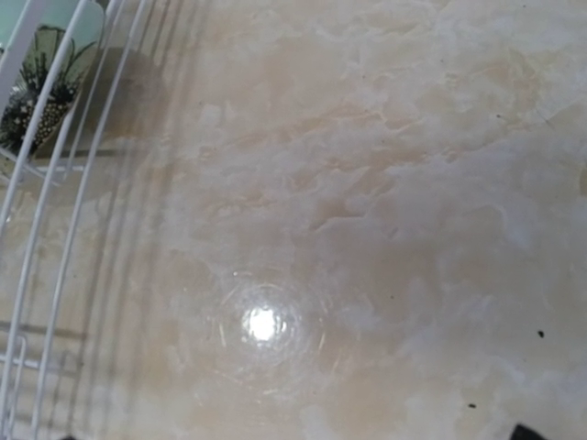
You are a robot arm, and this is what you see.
Give me the depth of the point at column 446, row 382. No need to be exact. Tell me briefly. Answer: The depth is 203 mm.
camera distance: the point at column 441, row 309 less than the point at column 349, row 88? Yes or no? Answer: yes
Tell me the distance from the viewpoint to the point at column 265, row 349. No need to be exact. Tell me briefly. Answer: 223 mm from the camera.
